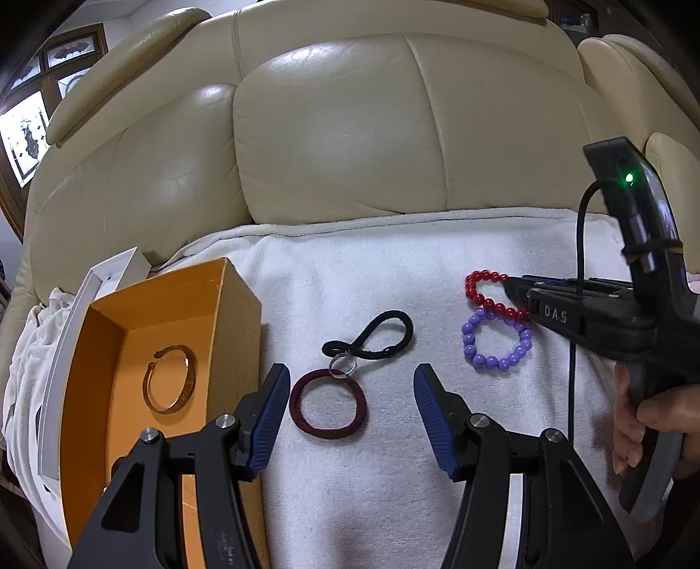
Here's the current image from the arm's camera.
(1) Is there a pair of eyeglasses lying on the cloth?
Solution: No, there are no eyeglasses on the cloth.
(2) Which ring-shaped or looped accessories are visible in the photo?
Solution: Red and purple beaded bracelets, dark red band, black band, ring, metallic bangle
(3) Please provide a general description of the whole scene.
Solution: A cream-coloured sofa is covered with a white cloth, on which lie beaded bracelets, a black looped band, a dark red band and a ring. An open orange box on the left holds a metallic bangle. Black gripper jaws extend from the bottom edge, and a hand on the right holds another black gripper device near the beaded bracelets.
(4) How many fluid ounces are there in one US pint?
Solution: 16 US fluid ounces
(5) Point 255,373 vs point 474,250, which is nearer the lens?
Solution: Point 255,373.
